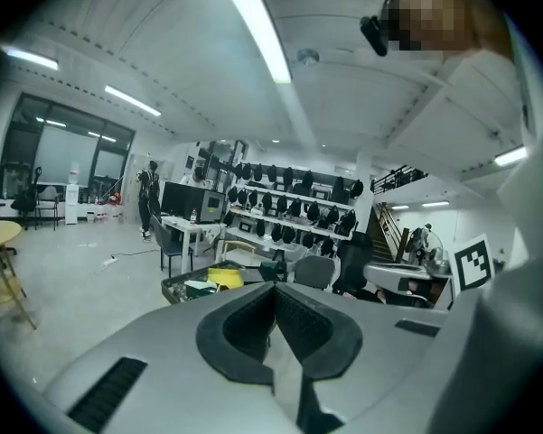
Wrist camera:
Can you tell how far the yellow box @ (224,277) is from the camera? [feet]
Along the camera's viewing axis, the yellow box @ (224,277) is 2.8 feet out.
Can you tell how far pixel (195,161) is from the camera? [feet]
Along the camera's viewing axis, pixel (195,161) is 15.2 feet out.
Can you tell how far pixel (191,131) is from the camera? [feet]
Along the camera's viewing axis, pixel (191,131) is 10.4 feet out.
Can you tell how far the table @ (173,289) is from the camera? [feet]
Along the camera's viewing axis, the table @ (173,289) is 2.0 feet out.
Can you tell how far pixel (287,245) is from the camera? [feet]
Along the camera's viewing axis, pixel (287,245) is 6.7 feet out.
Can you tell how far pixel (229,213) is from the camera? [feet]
Along the camera's viewing axis, pixel (229,213) is 7.1 feet out.
